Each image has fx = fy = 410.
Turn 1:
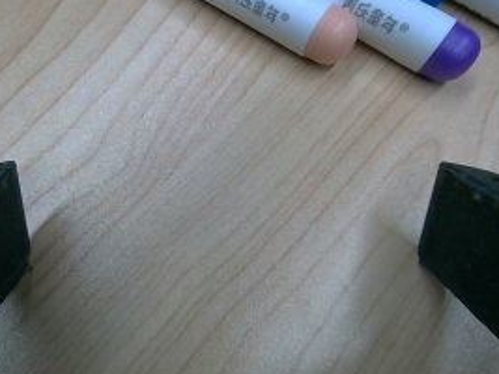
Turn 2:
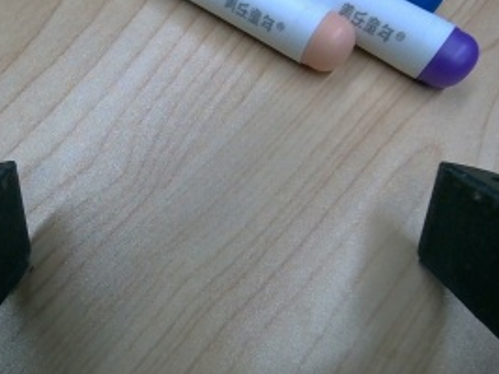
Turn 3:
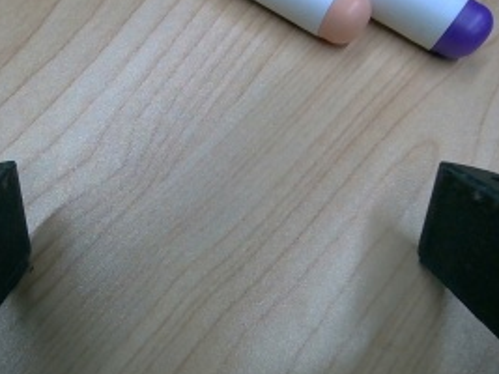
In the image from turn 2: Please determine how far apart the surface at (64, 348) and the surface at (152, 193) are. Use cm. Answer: 4.0 cm
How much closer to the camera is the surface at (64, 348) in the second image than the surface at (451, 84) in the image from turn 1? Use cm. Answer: 4.1 cm
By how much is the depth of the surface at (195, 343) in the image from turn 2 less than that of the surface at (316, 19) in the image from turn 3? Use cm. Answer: 2.6 cm
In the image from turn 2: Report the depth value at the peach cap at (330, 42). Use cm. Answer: 10.8 cm
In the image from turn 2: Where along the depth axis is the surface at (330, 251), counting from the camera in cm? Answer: 9.9 cm
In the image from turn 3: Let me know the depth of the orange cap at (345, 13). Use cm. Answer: 11.2 cm
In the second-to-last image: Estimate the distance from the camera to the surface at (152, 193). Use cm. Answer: 9.9 cm
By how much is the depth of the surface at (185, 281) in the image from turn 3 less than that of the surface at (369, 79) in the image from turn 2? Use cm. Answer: 2.9 cm
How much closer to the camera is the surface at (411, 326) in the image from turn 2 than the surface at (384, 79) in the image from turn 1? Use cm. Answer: 2.6 cm
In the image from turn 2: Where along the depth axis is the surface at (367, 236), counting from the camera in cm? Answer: 10.2 cm
